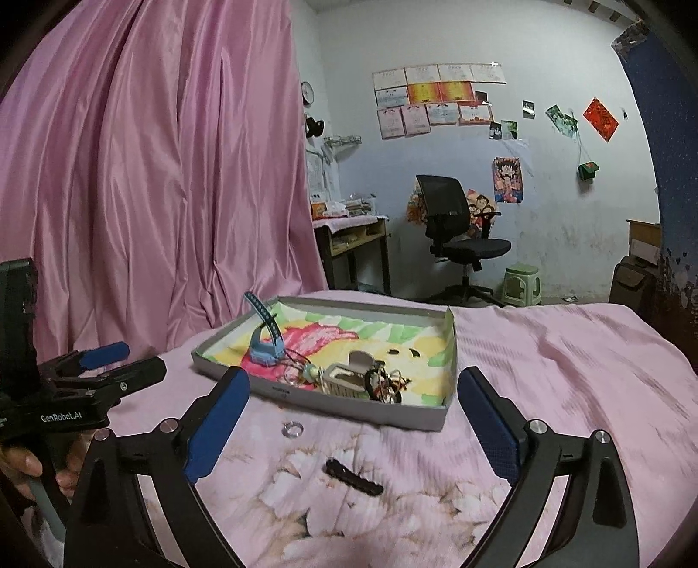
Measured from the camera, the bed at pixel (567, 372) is 26 centimetres away.
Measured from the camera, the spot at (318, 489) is 17 centimetres away.
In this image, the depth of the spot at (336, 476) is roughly 19 centimetres.
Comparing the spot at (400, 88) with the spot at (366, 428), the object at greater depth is the spot at (400, 88).
